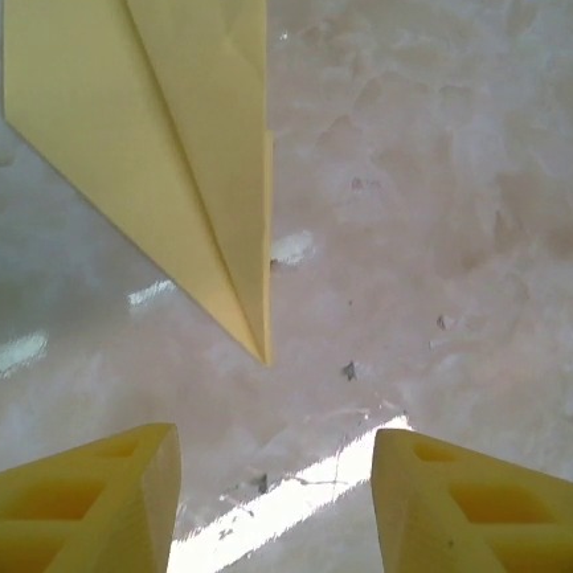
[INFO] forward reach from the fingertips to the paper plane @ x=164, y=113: 5.3 in.
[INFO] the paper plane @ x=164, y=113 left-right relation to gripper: Left.
